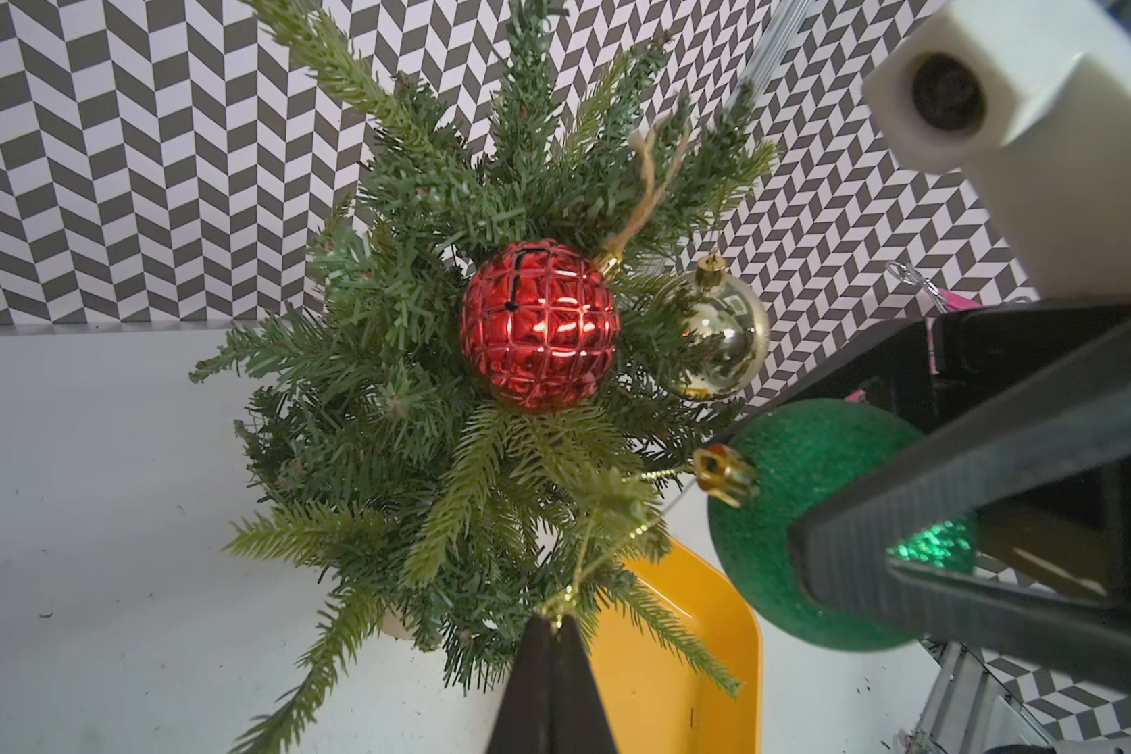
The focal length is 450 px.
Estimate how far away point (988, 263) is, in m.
0.553
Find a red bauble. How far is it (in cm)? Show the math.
Position in the image: (541, 326)
Edge pixels: (484, 265), (596, 388)
Size in the image = sqrt((596 - 484)^2 + (388 - 265)^2) = 166 px
Actual size: about 5.6 cm
Depth = focal length * actual size / size in the image = 450 * 5.6 / 166 = 15.2 cm
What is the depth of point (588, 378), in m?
0.156
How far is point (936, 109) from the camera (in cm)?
10.0
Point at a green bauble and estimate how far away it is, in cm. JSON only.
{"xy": [801, 478], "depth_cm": 9.9}
